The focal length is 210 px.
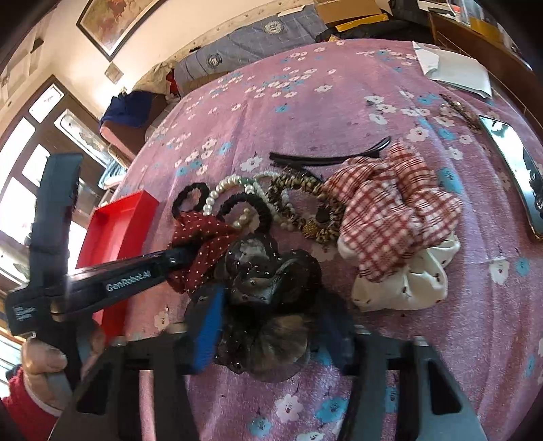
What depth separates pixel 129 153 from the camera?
58.45 inches

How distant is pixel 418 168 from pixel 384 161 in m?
0.021

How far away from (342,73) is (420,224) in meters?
0.337

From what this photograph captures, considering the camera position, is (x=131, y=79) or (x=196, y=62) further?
(x=131, y=79)

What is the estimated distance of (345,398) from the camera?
0.096 meters

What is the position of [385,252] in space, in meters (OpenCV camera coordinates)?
(0.047, 0.008, 0.074)

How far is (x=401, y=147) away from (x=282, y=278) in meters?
0.106

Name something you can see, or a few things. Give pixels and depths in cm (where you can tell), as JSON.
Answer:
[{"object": "dark sheer scrunchie", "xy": [268, 282], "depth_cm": 10.3}, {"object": "phone", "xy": [519, 176]}, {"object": "white floral scrunchie", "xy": [407, 282], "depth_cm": 9.7}, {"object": "red plaid scrunchie", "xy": [387, 207], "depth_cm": 8.0}, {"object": "black hair clip", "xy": [329, 161], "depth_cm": 13.5}]

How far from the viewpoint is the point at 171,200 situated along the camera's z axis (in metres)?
0.272

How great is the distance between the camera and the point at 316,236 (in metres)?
0.153

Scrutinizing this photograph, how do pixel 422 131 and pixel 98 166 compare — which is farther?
pixel 98 166

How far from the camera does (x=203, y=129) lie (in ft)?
1.146

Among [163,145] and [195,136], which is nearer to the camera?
[195,136]

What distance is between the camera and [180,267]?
15.9 centimetres

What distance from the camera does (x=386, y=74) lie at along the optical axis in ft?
0.715

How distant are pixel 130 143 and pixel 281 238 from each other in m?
1.908

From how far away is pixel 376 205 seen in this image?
0.083 metres

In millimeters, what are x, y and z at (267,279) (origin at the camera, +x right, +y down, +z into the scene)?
(0, 23, 104)
